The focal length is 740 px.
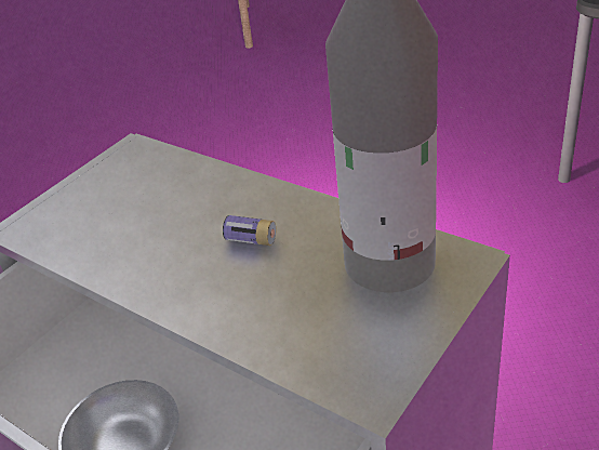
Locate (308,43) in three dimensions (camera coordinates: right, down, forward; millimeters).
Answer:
(33, -642, 2613)

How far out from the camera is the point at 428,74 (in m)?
0.571

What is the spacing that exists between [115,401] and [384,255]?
1.146 feet

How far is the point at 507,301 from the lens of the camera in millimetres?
1544

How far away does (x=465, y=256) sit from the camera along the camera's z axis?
0.722 m

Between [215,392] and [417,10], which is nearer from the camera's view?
[417,10]

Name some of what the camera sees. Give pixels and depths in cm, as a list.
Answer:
- bowl (119, 431): 78.3 cm
- battery (249, 229): 75.3 cm
- bottle (384, 123): 58.1 cm

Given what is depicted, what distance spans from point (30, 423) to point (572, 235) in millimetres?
1276

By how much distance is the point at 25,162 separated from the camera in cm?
217.7

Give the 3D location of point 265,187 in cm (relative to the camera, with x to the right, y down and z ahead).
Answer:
(-3.9, -4.3, 84.7)

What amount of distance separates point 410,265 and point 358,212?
2.93 inches

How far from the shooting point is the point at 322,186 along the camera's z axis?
6.323 ft

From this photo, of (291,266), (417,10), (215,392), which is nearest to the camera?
(417,10)

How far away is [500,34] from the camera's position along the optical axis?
2.513 meters

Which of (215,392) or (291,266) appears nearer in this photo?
(291,266)

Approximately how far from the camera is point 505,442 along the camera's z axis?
1285mm

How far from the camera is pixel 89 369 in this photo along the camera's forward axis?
0.860 m

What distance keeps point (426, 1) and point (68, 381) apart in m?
2.319
